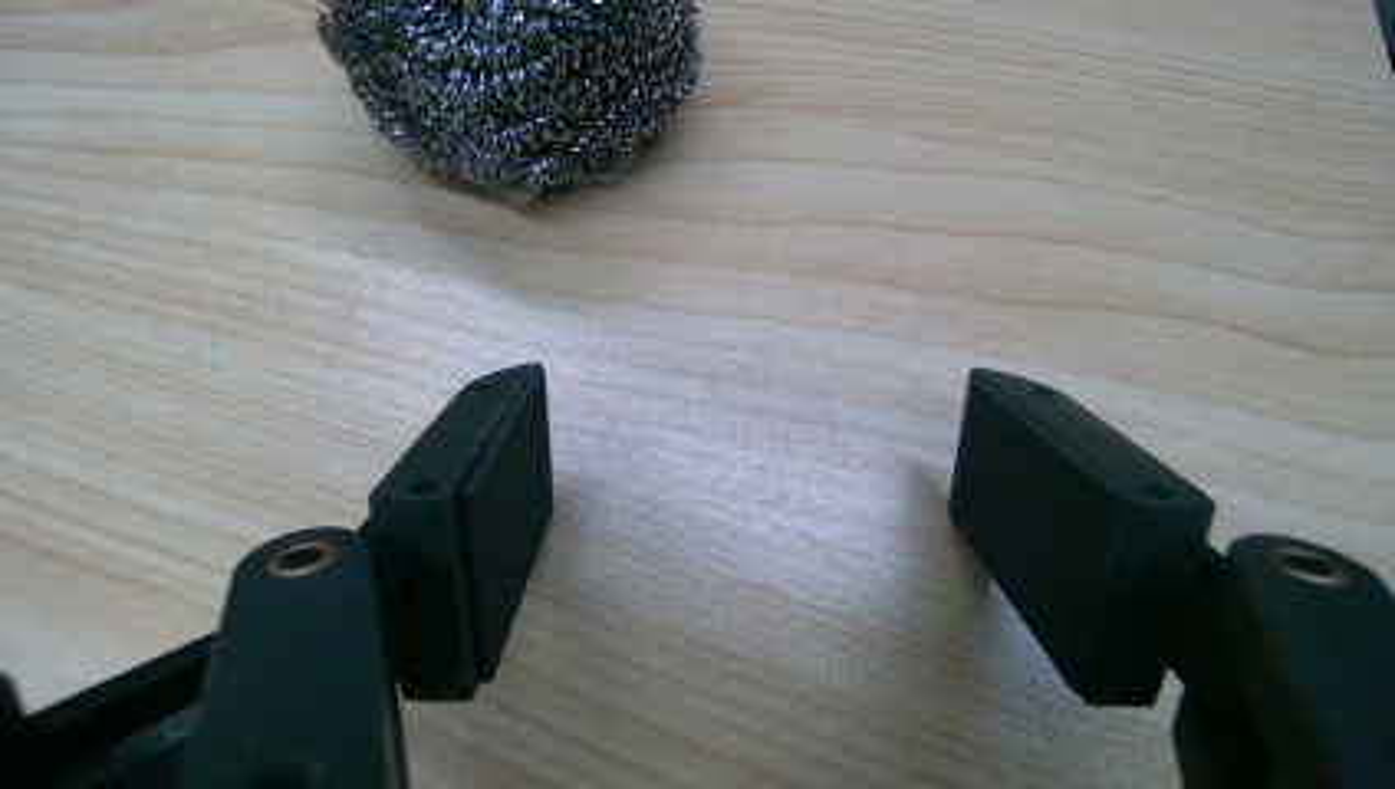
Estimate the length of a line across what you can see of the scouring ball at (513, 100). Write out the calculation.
Physical size ≈ 5.7 cm
Edge pixels: (363, 100), (685, 100)
Size in the image = 685 - 363 = 322 px
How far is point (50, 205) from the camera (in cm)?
13.6
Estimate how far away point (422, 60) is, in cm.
11.3
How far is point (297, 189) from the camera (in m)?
0.139
